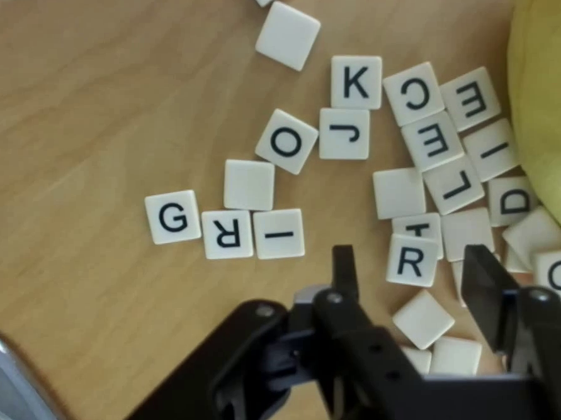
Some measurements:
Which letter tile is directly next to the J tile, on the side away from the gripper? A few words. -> the K tile
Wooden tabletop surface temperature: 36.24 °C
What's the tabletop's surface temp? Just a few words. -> 36.24 °C
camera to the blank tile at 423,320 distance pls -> approximately 7.2 inches
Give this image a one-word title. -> Tiles
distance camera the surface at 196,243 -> approximately 7.5 inches
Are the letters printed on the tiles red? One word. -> No
